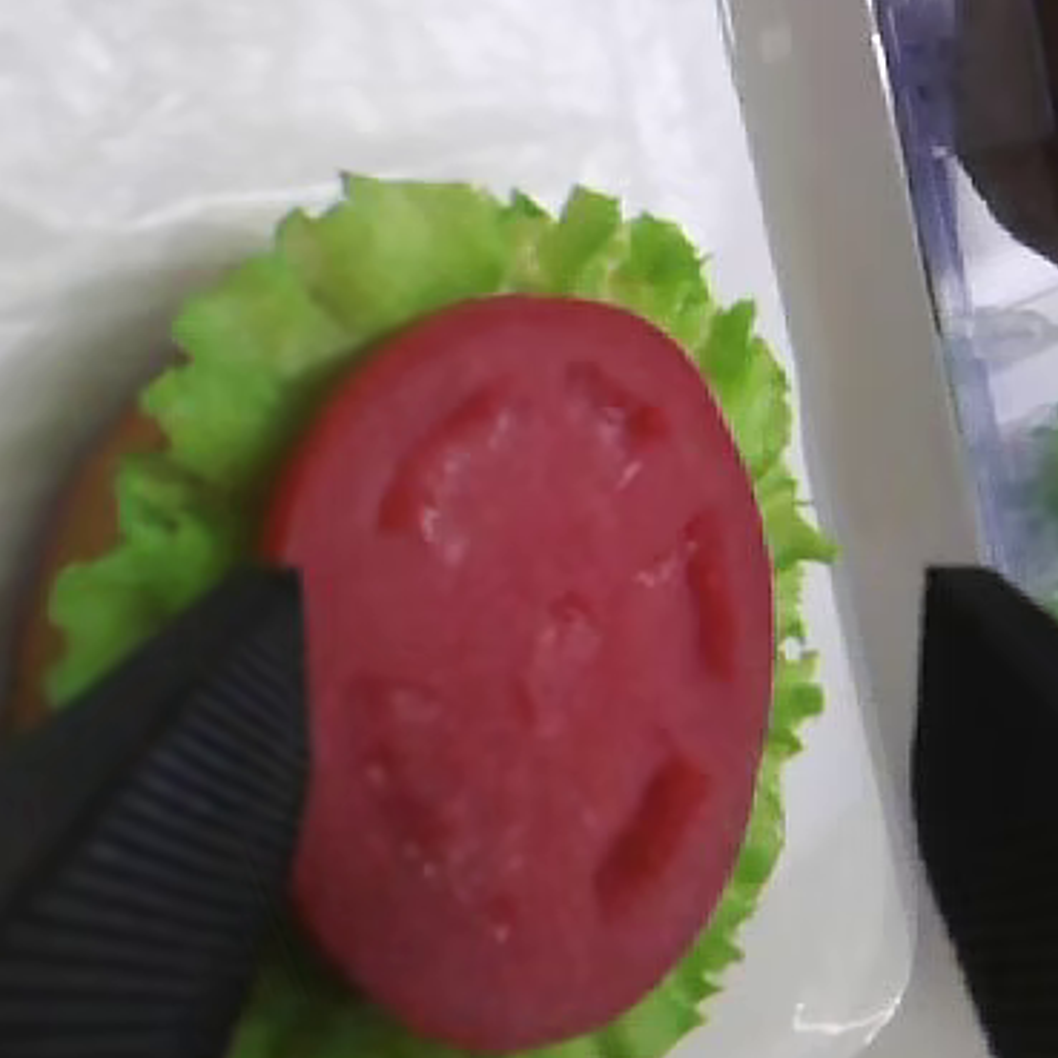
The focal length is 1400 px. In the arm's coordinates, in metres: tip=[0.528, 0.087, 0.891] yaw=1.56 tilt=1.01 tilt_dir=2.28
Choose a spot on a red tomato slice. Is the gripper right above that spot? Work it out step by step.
Red tomato slice: at (537, 666)
Where the gripper would land: (364, 666)
Gap right in the picture ≈ 0.025 m
Gap up in the picture ≈ -0.001 m
Picture right, in the arm's axes = (cos(yaw), sin(yaw)) = (cos(1.56), sin(1.56)) = (0.011, 1.000)
Picture up, in the arm's axes = (-sin(yaw), cos(yaw)) = (-1.000, 0.011)
Move = gap right * picture right + gap up * picture up = 0.025 * (0.011, 1.000) + (-0.001) * (-1.000, 0.011) = (0.001, 0.025) m
New position = tip + move = (0.528, 0.087) + (0.001, 0.025) = (0.529, 0.112) m
Length of the move = sqrt(0.001^2 + 0.025^2) = 0.025 m
Lined up (within 0.02 m)? 0.025 >= 0.02, so no
